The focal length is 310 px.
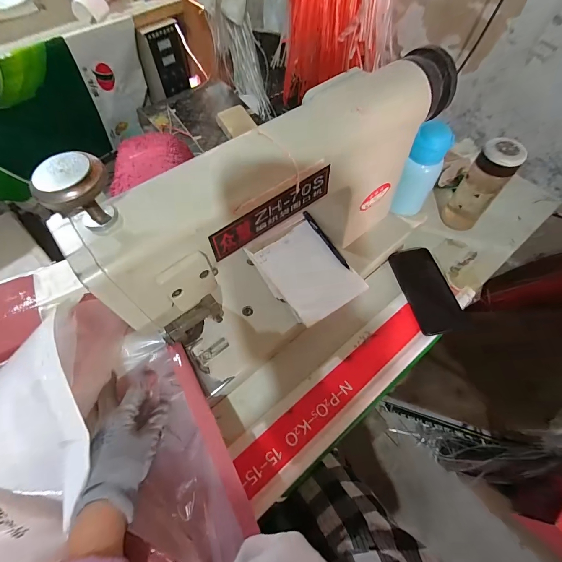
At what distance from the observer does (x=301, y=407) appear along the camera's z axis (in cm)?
46.0

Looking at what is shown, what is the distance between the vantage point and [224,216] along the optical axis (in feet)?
0.973

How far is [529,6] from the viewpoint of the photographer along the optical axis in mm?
603

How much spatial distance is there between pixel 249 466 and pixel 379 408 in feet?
2.582

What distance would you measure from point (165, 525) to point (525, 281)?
1.004 meters

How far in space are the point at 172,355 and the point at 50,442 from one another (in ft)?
0.555

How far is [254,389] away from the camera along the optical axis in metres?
0.480

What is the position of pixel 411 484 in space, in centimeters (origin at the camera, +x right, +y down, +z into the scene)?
(42.4, 66.3, 99.6)

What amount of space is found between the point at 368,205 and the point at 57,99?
1359 millimetres

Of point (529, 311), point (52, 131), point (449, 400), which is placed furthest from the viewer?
point (52, 131)

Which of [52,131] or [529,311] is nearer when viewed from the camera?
[529,311]

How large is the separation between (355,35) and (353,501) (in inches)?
39.59

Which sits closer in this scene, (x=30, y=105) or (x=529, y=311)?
(x=529, y=311)

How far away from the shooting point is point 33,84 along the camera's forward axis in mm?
1107

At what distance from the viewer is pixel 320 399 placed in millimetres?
466

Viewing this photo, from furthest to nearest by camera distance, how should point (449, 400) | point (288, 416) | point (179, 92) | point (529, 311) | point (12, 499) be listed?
point (179, 92) > point (449, 400) > point (529, 311) > point (288, 416) > point (12, 499)

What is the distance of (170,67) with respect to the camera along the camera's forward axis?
1.330m

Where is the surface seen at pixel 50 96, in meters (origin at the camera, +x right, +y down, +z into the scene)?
(-0.878, -0.704, 1.166)

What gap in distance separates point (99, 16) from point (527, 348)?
1.746 m

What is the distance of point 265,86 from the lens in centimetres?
125.4

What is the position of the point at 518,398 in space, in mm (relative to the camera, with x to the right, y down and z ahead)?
(629, 311, 811)

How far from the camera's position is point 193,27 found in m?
1.533

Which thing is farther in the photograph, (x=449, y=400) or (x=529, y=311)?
(x=449, y=400)
